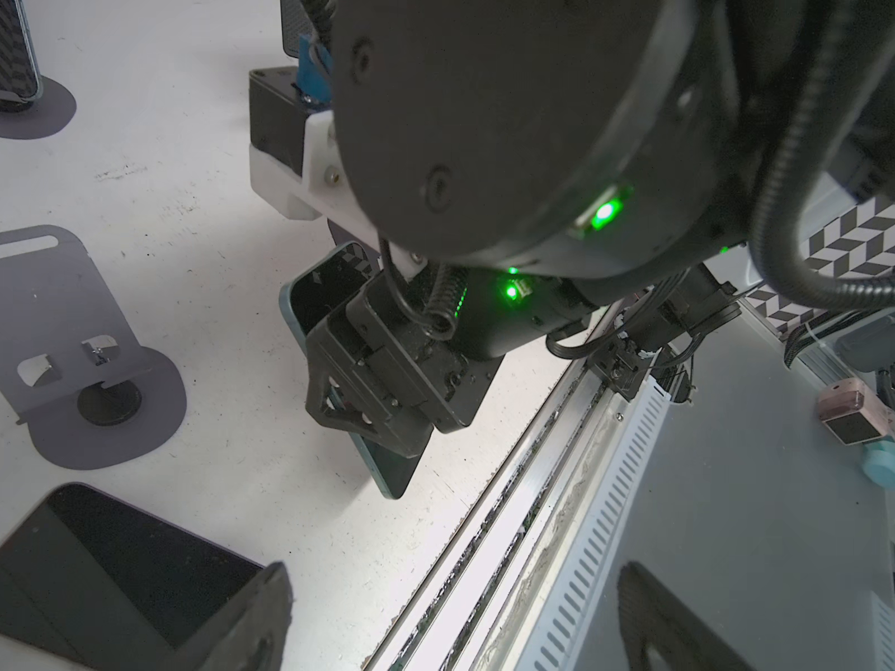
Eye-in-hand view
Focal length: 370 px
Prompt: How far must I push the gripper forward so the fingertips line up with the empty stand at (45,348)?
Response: 12.6 cm

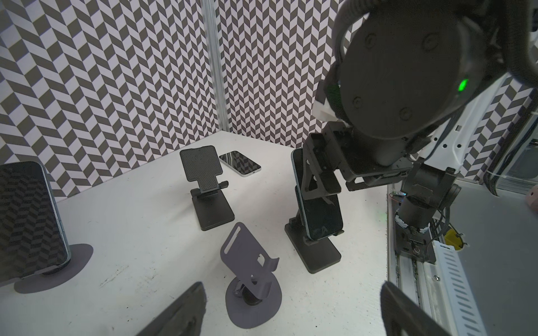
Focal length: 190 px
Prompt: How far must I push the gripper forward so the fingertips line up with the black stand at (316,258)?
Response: 18.3 cm

